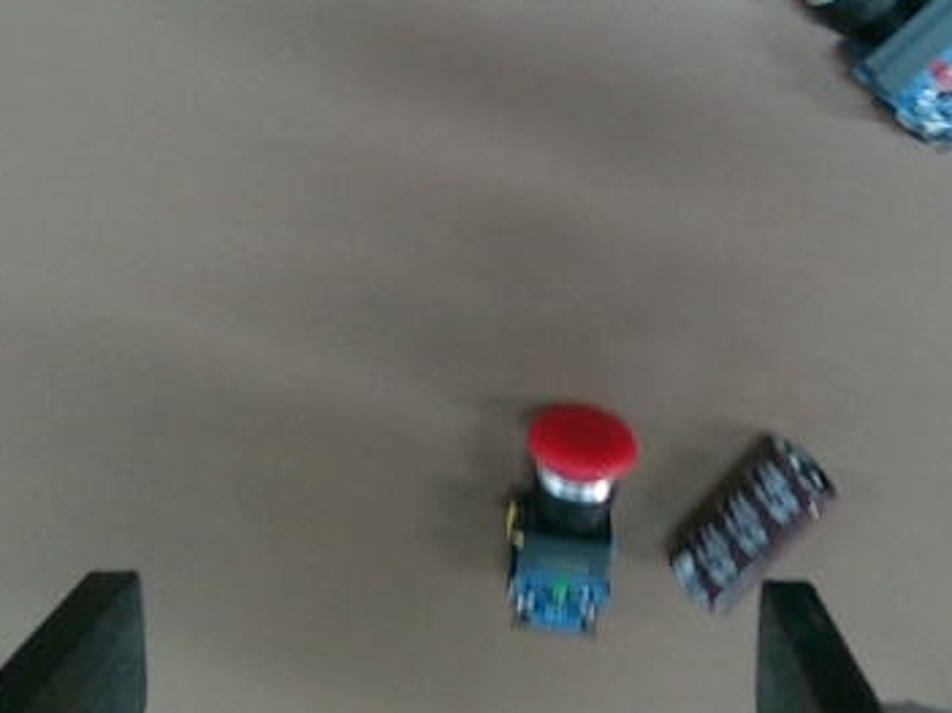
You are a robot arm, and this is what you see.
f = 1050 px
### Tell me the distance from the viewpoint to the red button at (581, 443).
362 millimetres

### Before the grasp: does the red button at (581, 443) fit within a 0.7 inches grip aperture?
no

